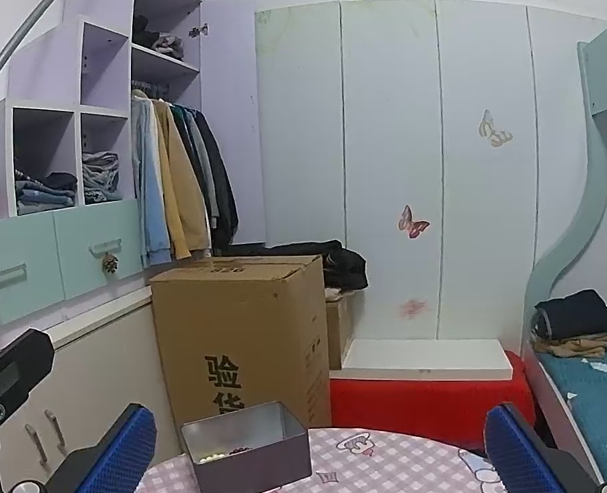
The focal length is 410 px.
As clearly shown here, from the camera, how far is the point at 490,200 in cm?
153.5

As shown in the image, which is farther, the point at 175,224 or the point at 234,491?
the point at 175,224

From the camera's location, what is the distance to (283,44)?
5.437 feet

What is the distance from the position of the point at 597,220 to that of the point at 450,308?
29.70 inches

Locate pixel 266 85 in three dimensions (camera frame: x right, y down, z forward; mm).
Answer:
(-166, -705, 1702)

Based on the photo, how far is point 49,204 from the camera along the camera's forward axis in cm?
93.5

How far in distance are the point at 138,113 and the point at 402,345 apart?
1.348 metres

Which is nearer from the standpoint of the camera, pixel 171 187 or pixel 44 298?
pixel 44 298

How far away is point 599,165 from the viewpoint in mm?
1357

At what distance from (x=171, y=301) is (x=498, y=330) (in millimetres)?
1304

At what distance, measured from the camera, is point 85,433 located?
85.3 centimetres

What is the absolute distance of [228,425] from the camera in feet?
1.643

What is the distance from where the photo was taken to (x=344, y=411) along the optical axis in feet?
4.638

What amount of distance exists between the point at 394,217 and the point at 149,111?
1018mm

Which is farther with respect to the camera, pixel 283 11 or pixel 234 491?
pixel 283 11

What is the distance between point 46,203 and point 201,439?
0.790m

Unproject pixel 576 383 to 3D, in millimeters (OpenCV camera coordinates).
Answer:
(883, 420, 1068)

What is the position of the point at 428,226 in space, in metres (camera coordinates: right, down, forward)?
(0.502, -0.088, 1.619)

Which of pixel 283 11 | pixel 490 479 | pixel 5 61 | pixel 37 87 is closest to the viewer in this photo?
pixel 490 479

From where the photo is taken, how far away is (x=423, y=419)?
1350 mm

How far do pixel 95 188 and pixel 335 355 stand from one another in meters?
0.998

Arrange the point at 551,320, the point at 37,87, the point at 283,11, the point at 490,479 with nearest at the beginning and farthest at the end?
the point at 490,479, the point at 37,87, the point at 551,320, the point at 283,11

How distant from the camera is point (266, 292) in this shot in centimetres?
103.6
